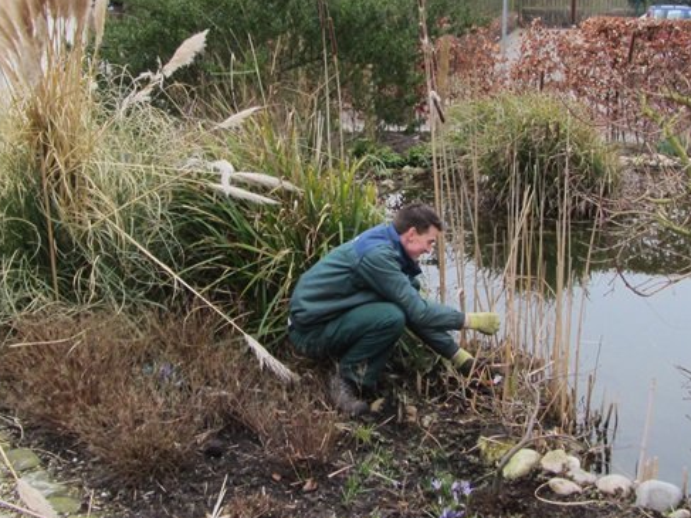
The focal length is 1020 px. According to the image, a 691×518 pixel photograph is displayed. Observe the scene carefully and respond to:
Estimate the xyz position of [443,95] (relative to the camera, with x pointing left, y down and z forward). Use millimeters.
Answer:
(-472, -787, 4890)

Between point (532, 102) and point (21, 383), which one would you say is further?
point (532, 102)

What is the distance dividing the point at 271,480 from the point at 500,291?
230cm

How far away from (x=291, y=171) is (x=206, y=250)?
580 millimetres

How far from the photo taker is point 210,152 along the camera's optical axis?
17.5 feet

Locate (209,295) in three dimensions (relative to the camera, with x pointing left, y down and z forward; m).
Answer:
(0.67, 0.18, 4.98)

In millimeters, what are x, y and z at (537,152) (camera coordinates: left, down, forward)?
(-1686, -937, 8926)

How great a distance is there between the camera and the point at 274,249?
4934 mm

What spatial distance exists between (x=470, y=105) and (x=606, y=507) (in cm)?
586

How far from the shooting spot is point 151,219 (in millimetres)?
4843

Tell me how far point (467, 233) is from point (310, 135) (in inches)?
101

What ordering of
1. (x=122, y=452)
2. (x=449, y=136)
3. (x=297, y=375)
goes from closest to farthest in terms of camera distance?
1. (x=122, y=452)
2. (x=297, y=375)
3. (x=449, y=136)

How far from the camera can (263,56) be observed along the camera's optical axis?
8.69 m

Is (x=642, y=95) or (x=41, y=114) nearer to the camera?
(x=642, y=95)

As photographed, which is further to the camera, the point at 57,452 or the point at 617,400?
the point at 617,400

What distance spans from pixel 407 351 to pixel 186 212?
4.28ft

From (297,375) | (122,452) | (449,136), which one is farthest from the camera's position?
(449,136)

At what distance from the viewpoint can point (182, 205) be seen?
5000 millimetres

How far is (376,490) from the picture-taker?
3768 millimetres

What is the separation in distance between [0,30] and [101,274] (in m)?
1.21

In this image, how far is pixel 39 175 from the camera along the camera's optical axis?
4.88 metres

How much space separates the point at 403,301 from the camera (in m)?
4.36

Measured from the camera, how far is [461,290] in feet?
16.2
